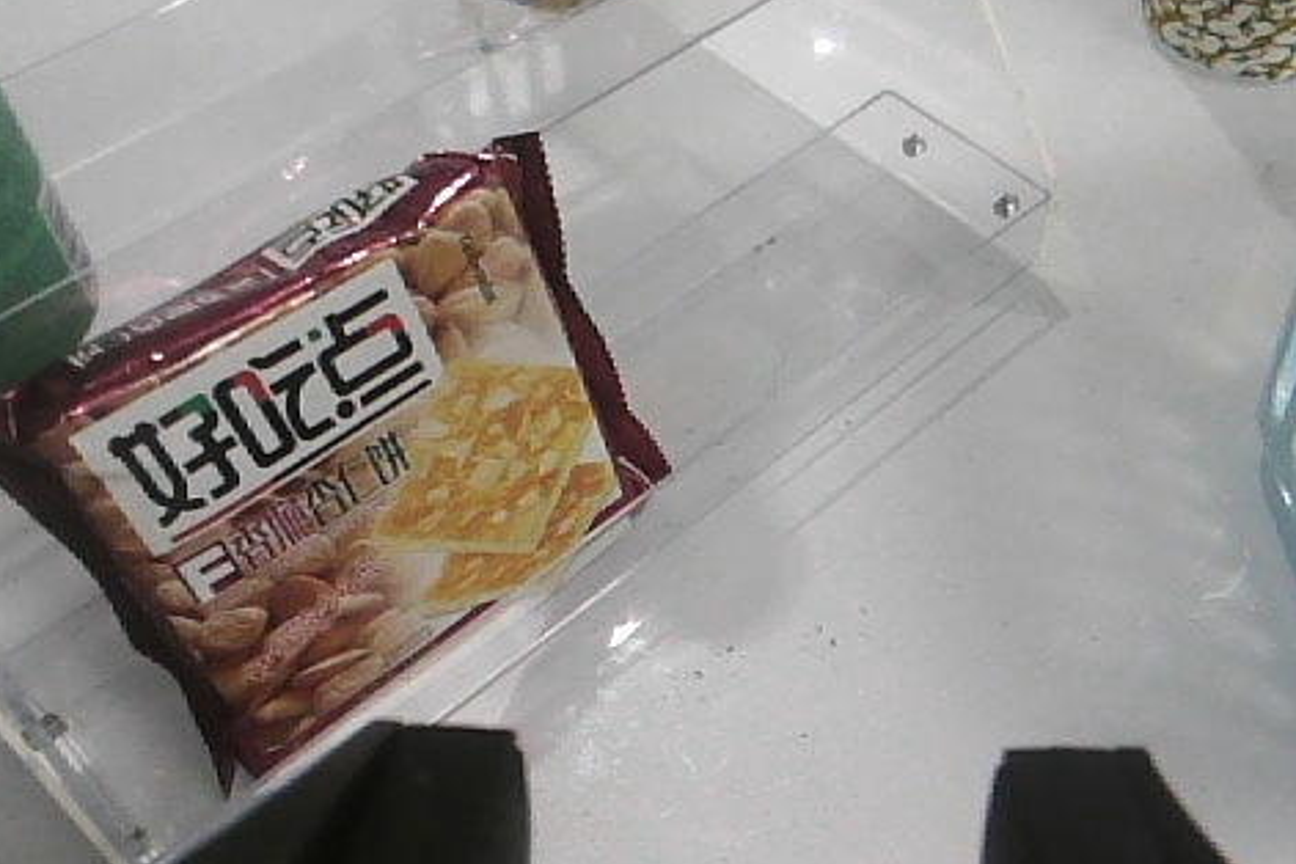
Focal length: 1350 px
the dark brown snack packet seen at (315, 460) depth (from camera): 32 cm.
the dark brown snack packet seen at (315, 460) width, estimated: 13 cm.
